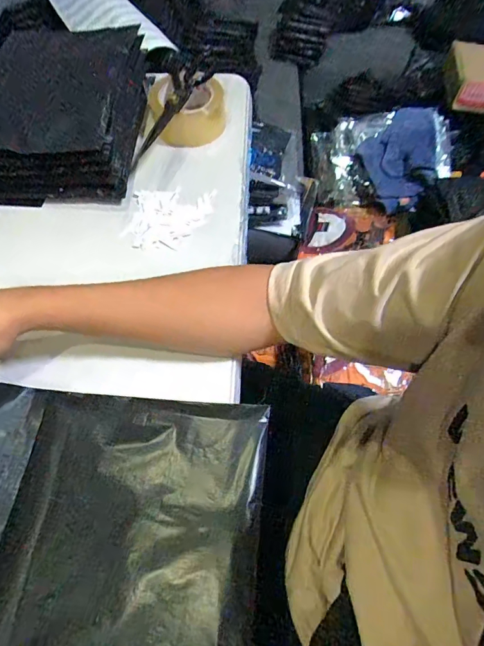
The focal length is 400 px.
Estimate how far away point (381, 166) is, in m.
0.948
